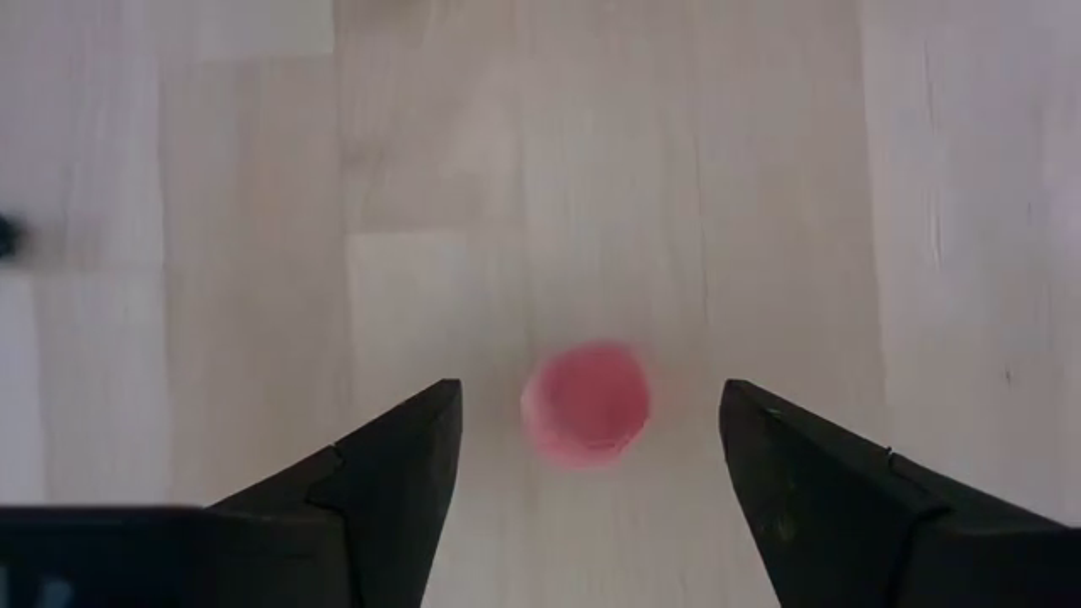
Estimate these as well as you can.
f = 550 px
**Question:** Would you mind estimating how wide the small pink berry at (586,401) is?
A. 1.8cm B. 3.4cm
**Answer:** B

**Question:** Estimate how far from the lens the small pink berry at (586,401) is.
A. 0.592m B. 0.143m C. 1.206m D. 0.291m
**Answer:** B

